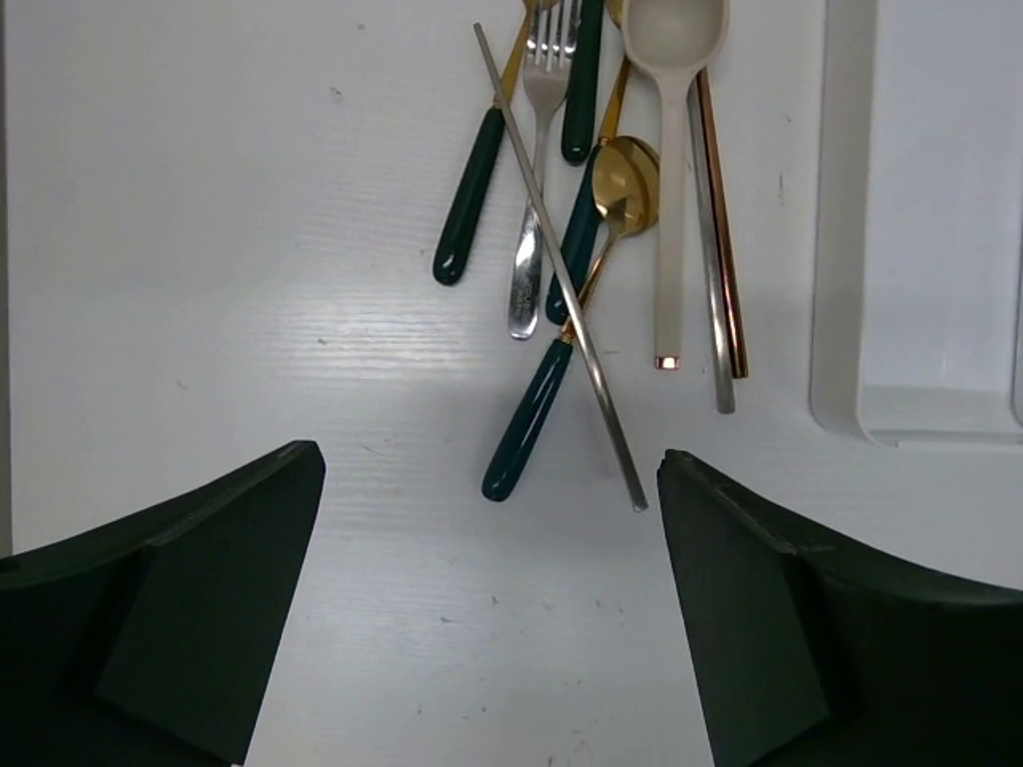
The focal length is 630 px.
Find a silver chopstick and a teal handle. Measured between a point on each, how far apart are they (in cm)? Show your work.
Silver chopstick: pixel (598, 379), depth ≈ 28.5 cm
Teal handle: pixel (467, 206), depth ≈ 28.6 cm
Difference across the image ≈ 9.9 cm
Depth difference = 28.6 − 28.5 = 0.1 cm
Total distance = √(difference across the image² + depth difference²) = √(9.9² + 0.1²) = 9.9 cm
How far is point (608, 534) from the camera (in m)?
0.307
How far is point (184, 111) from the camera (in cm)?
29.1
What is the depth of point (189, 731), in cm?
9.2
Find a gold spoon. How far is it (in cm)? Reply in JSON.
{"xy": [627, 174], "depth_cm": 28.8}
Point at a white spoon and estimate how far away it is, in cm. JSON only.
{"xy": [673, 35], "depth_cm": 27.4}
